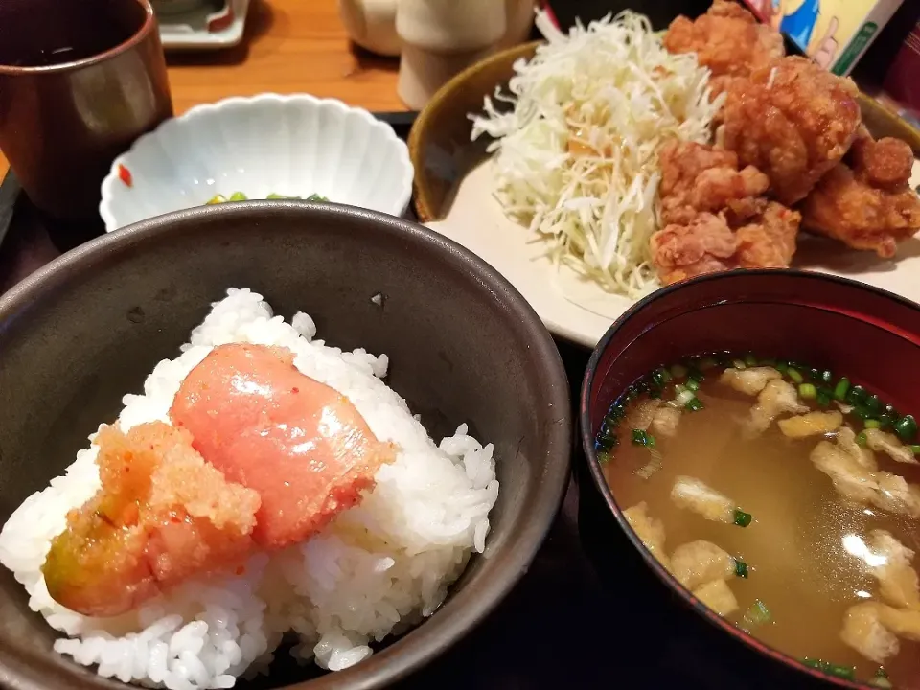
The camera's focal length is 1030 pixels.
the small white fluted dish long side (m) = 0.104
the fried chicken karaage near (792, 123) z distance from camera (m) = 0.328
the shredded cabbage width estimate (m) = 0.085
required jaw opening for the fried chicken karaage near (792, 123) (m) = 0.042
